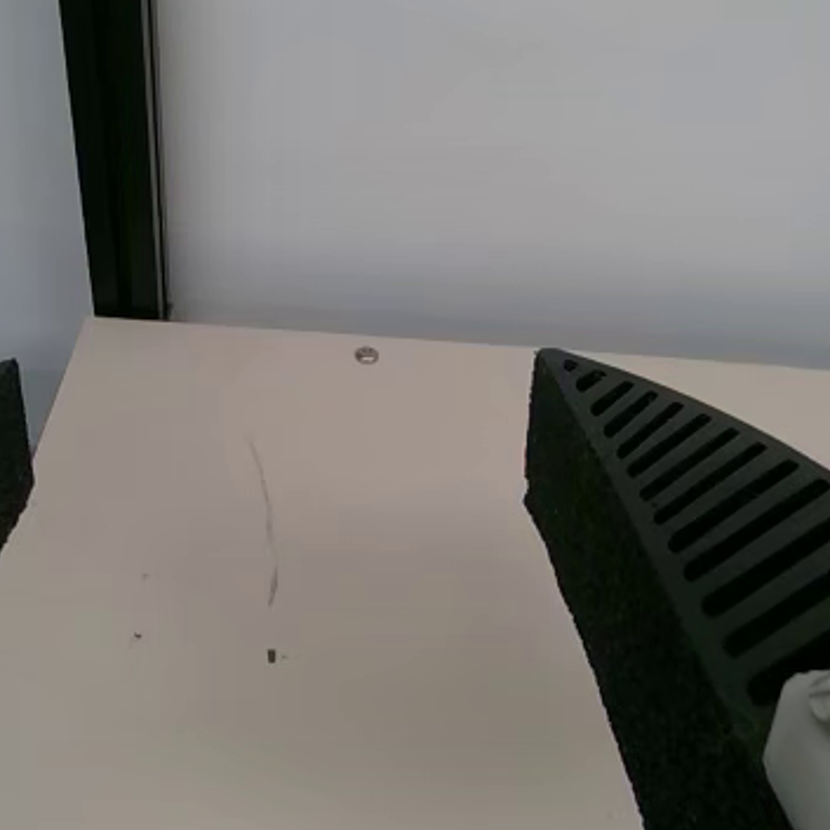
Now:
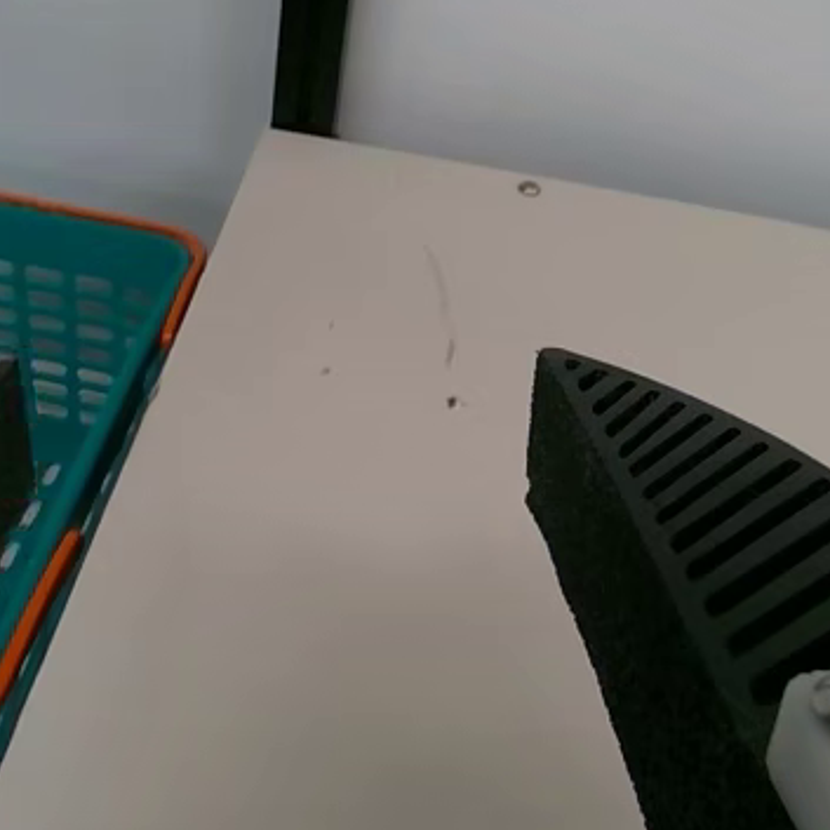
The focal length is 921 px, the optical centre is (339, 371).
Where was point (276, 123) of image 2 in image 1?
[98, 310]
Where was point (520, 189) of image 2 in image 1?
[357, 356]
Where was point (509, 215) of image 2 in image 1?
[344, 387]
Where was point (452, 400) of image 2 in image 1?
[273, 653]
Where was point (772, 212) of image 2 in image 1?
[626, 330]
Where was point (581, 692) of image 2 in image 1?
out of view
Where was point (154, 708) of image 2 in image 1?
out of view
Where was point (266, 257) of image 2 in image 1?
[81, 488]
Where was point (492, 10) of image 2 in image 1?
[308, 171]
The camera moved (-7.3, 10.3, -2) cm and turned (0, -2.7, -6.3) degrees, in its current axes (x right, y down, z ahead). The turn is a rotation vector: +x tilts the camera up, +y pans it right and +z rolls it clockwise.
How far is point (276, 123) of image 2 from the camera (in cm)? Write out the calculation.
In image 1: (98, 310)
Lens distortion: small
With the camera's turn undone = (98, 310) rotated by (0, 2.7, 6.3) degrees = (152, 287)
Parallax in y = 287 - 123 = 164 px
Pixels from centre = 287 - 371 = -84 px
Depth = (focal length * move down - pixels from centre * move ahead) / parallax = (921 * 10.3 - (-84) * (-2)) / 164 = (9486.3 - 168) / 164 = 9318.3 / 164 = 56.8 cm
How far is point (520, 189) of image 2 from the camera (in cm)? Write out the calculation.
In image 1: (357, 356)
Lens distortion: small
With the camera's turn undone = (357, 356) rotated by (0, 2.7, 6.3) degrees = (402, 360)
Parallax in y = 360 - 189 = 171 px
Pixels from centre = 360 - 371 = -11 px
Depth = (focal length * move down - pixels from centre * move ahead) / parallax = (921 * 10.3 - (-11) * (-2)) / 171 = (9486.3 - 22) / 171 = 9464.3 / 171 = 55.3 cm
